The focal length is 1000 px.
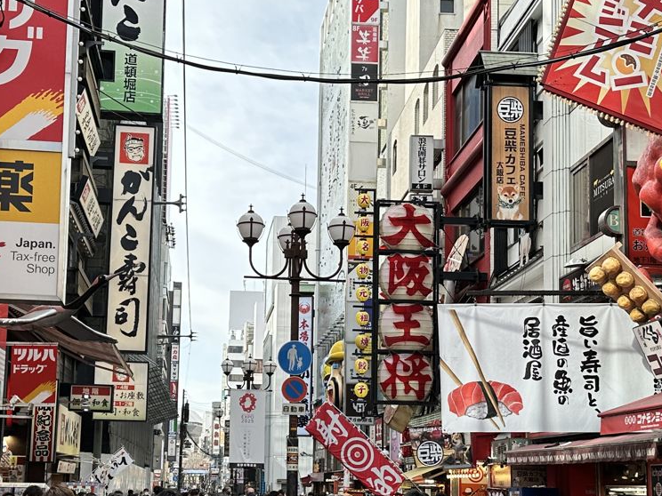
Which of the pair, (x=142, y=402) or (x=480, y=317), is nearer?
(x=480, y=317)

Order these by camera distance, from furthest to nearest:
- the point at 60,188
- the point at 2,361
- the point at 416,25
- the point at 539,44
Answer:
1. the point at 416,25
2. the point at 539,44
3. the point at 2,361
4. the point at 60,188

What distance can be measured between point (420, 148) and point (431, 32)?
11.0 meters

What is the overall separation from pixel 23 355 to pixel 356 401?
9.03 metres

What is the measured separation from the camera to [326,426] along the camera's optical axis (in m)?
13.0

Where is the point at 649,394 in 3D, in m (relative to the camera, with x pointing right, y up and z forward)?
(5.20, -2.42, 16.56)

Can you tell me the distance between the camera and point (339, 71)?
78770mm

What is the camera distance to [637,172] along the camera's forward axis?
49.8ft

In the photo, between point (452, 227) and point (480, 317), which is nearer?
point (480, 317)

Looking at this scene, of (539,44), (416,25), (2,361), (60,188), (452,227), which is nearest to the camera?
(60,188)

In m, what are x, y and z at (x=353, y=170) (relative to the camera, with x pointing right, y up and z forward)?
(1.43, 5.04, 66.85)

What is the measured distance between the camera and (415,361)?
24933 millimetres

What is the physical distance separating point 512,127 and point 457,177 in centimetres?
791

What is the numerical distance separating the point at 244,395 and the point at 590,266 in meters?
8.13

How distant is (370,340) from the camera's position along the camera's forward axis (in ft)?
88.0

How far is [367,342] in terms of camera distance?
28322 mm

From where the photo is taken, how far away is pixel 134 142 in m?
33.9

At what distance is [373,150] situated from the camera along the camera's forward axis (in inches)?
2678

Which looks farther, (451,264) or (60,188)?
(451,264)

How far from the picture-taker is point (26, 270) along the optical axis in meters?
15.4

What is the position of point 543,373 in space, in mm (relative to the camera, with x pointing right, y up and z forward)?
(3359, -2014, 15966)

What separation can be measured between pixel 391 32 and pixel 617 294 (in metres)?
39.9

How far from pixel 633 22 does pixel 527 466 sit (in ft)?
39.5
